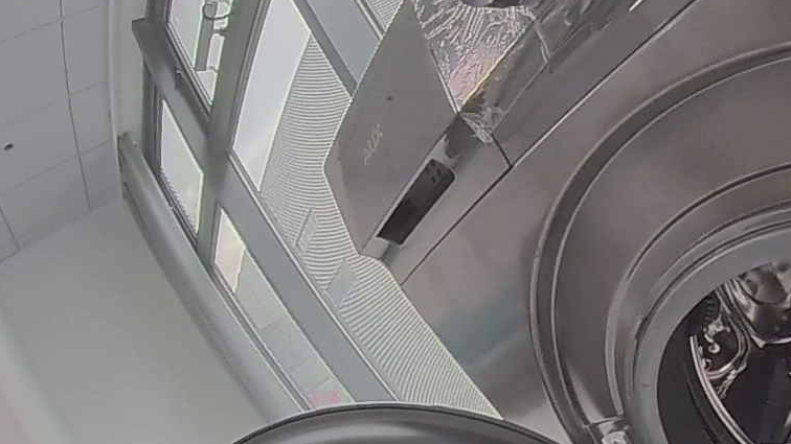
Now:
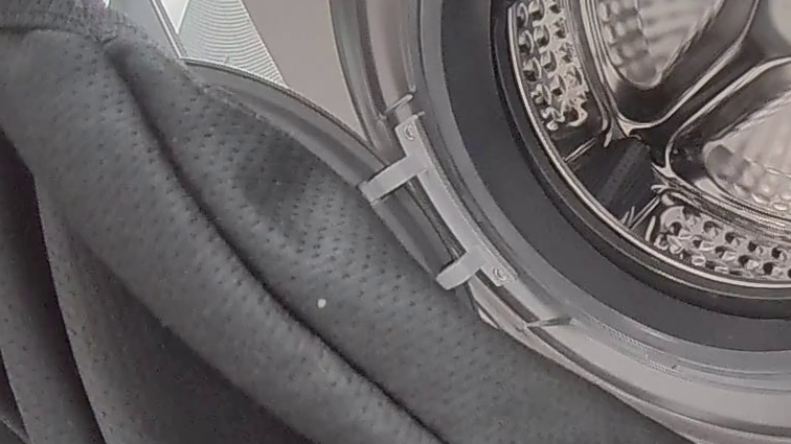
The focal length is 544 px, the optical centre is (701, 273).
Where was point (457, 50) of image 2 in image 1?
[665, 390]
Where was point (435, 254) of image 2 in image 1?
out of view
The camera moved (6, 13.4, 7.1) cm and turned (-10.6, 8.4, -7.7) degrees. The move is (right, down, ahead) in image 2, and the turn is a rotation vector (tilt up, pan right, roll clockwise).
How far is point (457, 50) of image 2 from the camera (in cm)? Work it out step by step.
Match in image 1: (665, 390)
Lens distortion: too large to triangulate
Estimated depth ~ 28.6 cm
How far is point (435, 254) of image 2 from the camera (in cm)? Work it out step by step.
Match in image 1: out of view, so can't triangulate
Estimated depth ~ 34.3 cm
